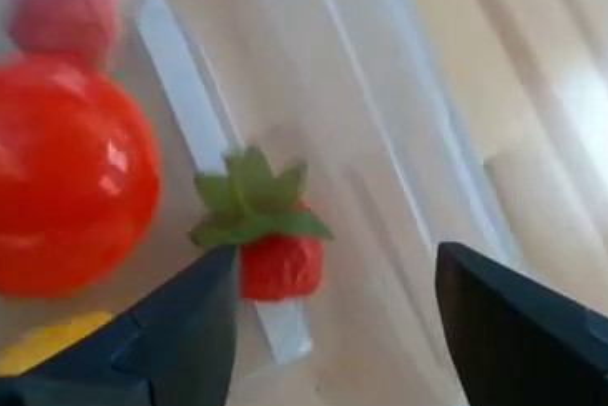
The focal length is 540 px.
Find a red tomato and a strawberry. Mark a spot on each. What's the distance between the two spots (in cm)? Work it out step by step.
Red tomato: at (30, 163), depth ≈ 11.2 cm
Strawberry: at (259, 220), depth ≈ 14.9 cm
Gap in the image plane ≈ 4.8 cm
Depth gap = 14.9 - 11.2 = 3.7 cm
Straight-line distance = √(gap in the image plane² + depth gap²) = √(4.8² + 3.7²) = 6.1 cm
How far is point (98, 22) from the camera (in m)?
0.15
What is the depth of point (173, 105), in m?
0.17
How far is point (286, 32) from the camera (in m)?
0.19
